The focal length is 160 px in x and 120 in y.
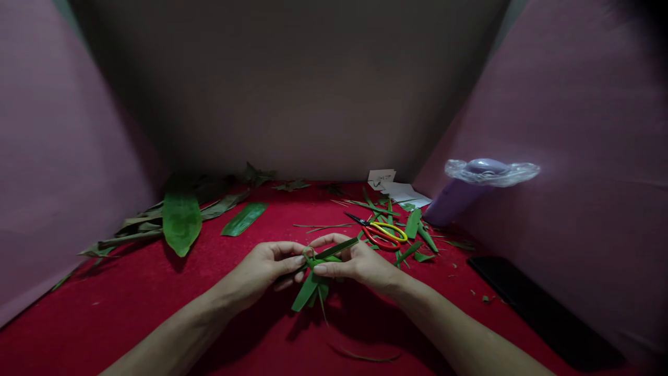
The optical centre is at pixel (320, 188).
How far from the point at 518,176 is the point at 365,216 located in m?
0.308

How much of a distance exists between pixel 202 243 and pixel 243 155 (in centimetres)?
35.8

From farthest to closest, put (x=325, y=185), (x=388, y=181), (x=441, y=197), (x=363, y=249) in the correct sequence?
(x=388, y=181)
(x=325, y=185)
(x=441, y=197)
(x=363, y=249)

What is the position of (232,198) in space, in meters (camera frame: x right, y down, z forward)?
(-0.248, 0.036, 0.459)

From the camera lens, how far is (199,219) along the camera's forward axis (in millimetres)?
383

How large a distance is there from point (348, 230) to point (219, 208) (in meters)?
0.339

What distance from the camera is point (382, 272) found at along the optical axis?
0.198m

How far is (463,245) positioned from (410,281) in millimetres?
279

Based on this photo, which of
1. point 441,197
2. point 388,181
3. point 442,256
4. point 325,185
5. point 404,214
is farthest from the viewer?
point 388,181

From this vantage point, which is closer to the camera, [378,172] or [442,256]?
[442,256]

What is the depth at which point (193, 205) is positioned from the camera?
0.420 metres

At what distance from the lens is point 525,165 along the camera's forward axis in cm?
30.0

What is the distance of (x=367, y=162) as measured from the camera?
0.605 meters

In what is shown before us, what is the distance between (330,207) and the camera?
472 mm

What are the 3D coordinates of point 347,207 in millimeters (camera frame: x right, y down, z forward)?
(79, 71, 476)

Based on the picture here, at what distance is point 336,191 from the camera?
1.780ft

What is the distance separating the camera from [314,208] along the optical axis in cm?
46.3

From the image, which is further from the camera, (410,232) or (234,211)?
(234,211)

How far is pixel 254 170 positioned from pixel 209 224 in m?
0.268

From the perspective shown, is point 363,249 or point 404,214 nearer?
point 363,249

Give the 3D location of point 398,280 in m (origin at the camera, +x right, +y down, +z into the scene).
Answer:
(0.093, 0.146, 0.196)

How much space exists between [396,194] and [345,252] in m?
0.371

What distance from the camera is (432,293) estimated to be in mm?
198
